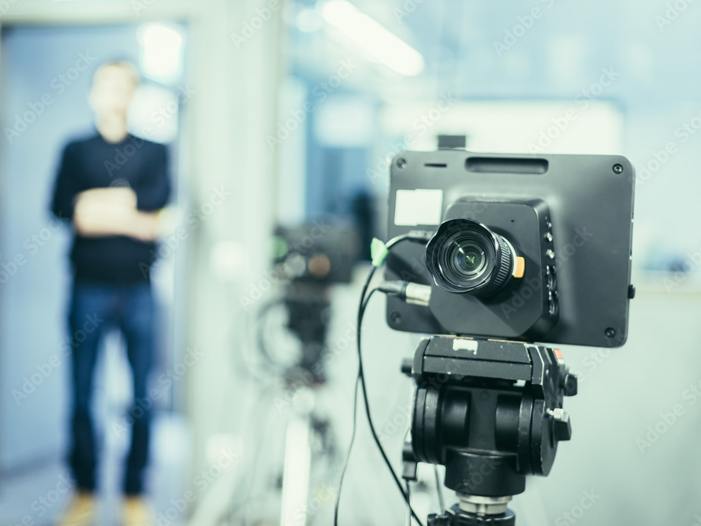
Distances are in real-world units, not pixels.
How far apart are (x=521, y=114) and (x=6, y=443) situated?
8.76 ft

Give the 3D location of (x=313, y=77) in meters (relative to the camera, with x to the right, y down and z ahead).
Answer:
(-0.15, -0.77, 2.91)

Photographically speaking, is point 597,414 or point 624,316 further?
point 597,414

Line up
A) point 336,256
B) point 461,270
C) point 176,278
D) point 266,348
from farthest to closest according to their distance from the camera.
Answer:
point 176,278, point 266,348, point 336,256, point 461,270

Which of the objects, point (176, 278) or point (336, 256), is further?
point (176, 278)

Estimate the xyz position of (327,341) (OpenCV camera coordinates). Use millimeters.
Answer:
(-74, 252, 2263)

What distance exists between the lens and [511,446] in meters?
0.99

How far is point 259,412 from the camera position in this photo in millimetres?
2677

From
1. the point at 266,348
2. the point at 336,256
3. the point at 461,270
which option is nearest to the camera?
the point at 461,270

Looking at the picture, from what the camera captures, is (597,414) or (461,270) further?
(597,414)

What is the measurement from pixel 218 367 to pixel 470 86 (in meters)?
1.48

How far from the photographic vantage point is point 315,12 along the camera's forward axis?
2.86m

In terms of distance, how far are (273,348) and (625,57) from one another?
1735 mm

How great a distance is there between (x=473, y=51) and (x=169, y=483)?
2296 mm

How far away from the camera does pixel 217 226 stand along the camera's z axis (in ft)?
8.92

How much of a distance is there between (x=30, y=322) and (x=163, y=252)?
0.95 m

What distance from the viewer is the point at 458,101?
2758mm

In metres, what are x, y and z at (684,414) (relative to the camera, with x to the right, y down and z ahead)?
(1.12, 0.51, 2.34)

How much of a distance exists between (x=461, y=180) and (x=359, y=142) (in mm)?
2088

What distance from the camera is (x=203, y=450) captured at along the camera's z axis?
2.73m

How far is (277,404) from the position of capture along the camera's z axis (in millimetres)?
2675

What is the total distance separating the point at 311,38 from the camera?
289 centimetres

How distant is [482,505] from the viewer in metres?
1.02
